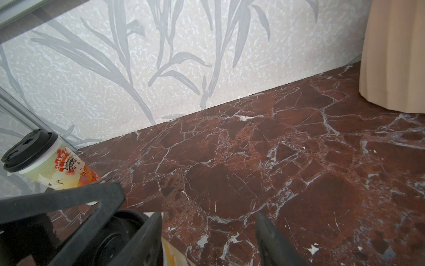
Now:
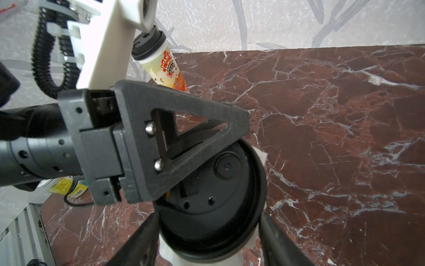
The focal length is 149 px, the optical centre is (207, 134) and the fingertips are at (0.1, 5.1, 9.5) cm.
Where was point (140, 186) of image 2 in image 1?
out of view
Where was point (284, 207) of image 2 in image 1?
[231, 248]
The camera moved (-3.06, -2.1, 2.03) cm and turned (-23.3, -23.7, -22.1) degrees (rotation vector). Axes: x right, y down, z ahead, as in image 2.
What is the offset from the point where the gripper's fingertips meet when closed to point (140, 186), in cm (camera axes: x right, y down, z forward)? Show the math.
Same point in image 1: out of view, so can't triangulate
Depth by eye ≈ 8.3 cm
Right of the camera ≈ -3.8 cm
Down from the camera ≈ 2.7 cm
Offset = (right, down, depth) - fingertips = (-3.8, 2.7, 8.3) - (0.1, 5.1, 9.5) = (-3.9, -2.4, -1.2) cm
Between the fingers? no
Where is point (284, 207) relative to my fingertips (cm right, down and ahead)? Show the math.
Same point in image 1: (231, 248)
Lens distortion: small, but non-square pixels can throw off triangulation
Depth by eye ≈ 23.3 cm
Right of the camera ≈ 12.1 cm
Down from the camera ≈ 10.7 cm
Offset = (right, down, depth) - fingertips = (12.1, 10.7, 23.3) - (0.1, 5.1, 9.5) = (12.0, 5.6, 13.8) cm
Between the fingers? no
